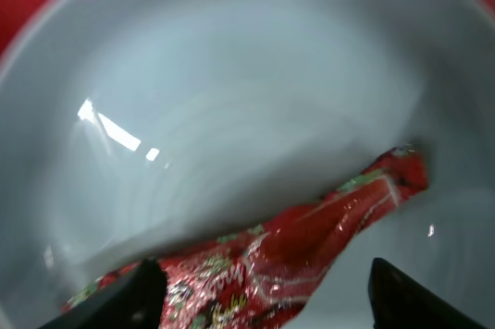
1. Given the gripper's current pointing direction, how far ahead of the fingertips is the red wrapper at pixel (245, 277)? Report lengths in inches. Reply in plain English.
The fingertips would come level with the red wrapper at pixel (245, 277) after a forward move of 0.2 in.
